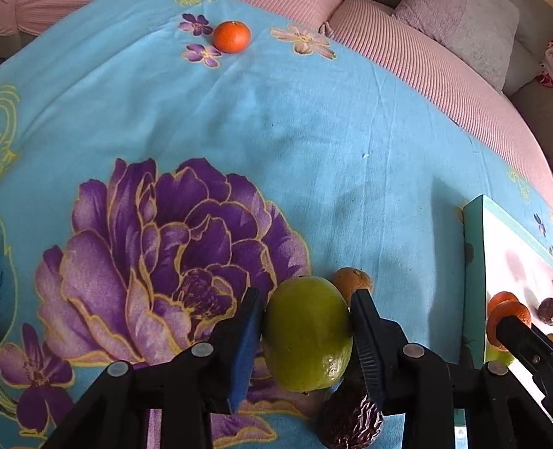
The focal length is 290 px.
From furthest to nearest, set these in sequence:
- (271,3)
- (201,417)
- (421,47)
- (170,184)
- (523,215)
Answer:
(421,47) → (271,3) → (523,215) → (170,184) → (201,417)

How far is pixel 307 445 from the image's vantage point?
13.1 cm

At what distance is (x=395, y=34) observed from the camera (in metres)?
0.474

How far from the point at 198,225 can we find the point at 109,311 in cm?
7.4

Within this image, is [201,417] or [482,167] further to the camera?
[482,167]

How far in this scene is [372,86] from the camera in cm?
31.8

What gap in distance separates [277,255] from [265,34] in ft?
0.891

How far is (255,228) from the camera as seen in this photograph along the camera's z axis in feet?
0.596

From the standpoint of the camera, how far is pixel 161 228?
6.31 inches

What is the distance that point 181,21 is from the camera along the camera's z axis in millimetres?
255

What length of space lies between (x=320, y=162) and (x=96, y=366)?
0.215 metres

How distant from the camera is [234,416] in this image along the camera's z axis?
12.9 cm

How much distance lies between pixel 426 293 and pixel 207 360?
193 millimetres

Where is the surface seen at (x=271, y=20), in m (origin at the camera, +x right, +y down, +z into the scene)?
(-0.013, -0.270, 0.313)

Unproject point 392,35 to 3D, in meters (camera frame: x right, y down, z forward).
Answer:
(0.228, -0.388, 0.462)

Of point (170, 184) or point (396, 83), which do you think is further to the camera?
point (396, 83)

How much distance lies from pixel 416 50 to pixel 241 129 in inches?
19.45

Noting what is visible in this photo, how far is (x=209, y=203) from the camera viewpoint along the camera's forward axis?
179 millimetres

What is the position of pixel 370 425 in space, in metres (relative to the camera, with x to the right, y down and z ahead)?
(0.047, 0.107, 0.119)

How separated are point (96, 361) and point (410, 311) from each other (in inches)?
8.25

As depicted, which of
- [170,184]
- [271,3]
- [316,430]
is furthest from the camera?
[271,3]

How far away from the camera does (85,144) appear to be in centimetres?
16.2

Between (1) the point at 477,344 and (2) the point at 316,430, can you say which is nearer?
(2) the point at 316,430
